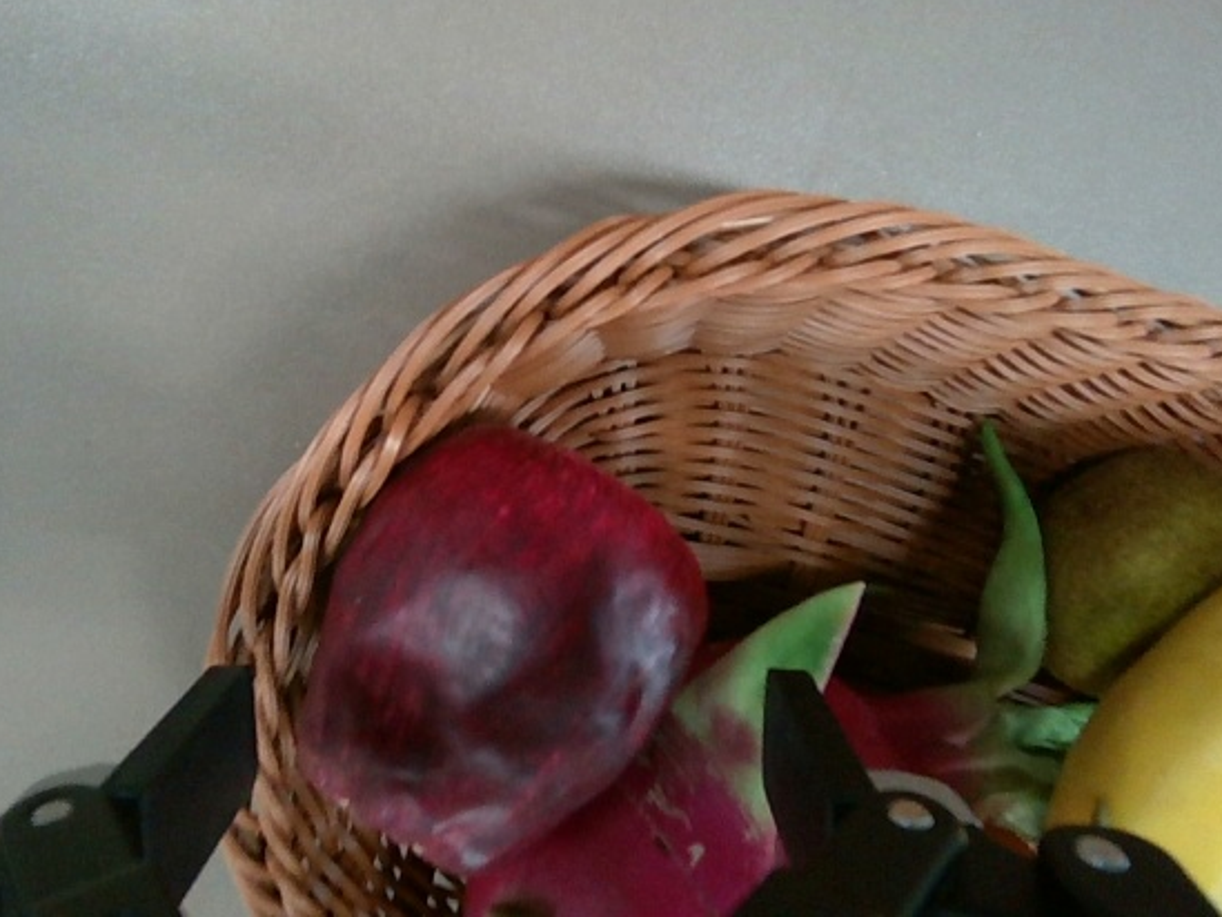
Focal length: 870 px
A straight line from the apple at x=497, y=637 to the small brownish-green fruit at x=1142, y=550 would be 0.160 m long.
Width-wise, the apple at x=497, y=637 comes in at 0.065 m.
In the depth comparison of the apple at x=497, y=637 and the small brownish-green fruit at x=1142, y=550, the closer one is the apple.
